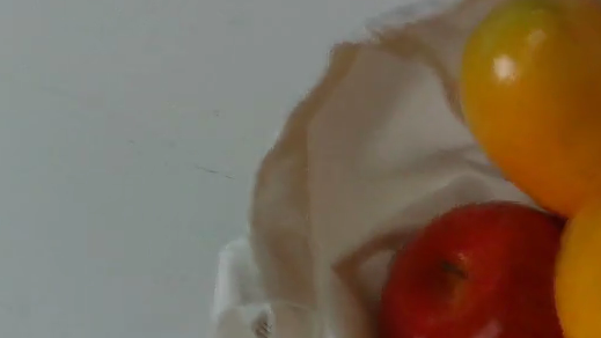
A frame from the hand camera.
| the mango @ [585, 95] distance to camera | 28.9cm. |
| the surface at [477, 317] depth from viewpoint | 31.1cm. |
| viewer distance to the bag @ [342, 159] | 35.9cm. |
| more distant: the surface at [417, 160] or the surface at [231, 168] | The surface at [231, 168]. |
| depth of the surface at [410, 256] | 33.9cm. |
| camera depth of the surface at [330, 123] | 35.5cm. |
